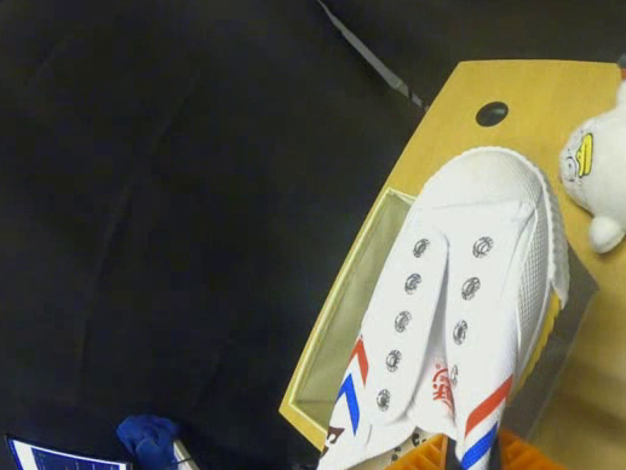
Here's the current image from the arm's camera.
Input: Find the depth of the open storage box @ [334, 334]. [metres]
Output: 0.38 metres
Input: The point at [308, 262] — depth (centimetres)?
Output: 101 centimetres
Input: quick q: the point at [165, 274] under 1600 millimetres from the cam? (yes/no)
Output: Yes
